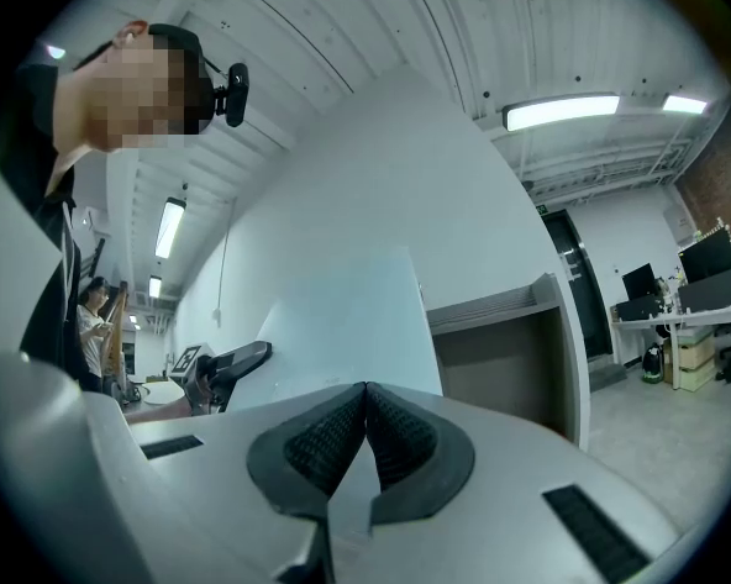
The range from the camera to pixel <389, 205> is 60.2 centimeters.
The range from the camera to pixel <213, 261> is 168.2 centimeters.
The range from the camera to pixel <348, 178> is 74.1 centimeters.
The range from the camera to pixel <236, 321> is 108.1 centimeters.
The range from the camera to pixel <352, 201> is 69.9 centimeters.
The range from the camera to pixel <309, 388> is 17.0 centimeters.
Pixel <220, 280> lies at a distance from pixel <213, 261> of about 51.0 centimeters.
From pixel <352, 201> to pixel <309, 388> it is 69.8 centimeters.
